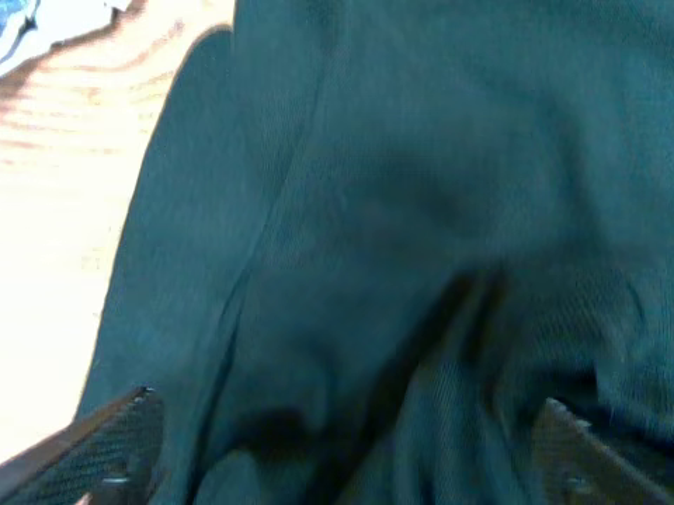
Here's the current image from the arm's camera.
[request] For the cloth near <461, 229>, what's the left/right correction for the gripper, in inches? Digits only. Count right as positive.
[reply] 1.7
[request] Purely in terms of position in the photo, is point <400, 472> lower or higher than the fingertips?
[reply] lower
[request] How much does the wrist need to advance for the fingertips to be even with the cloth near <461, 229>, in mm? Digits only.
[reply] 92
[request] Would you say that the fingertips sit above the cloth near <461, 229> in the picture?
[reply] no
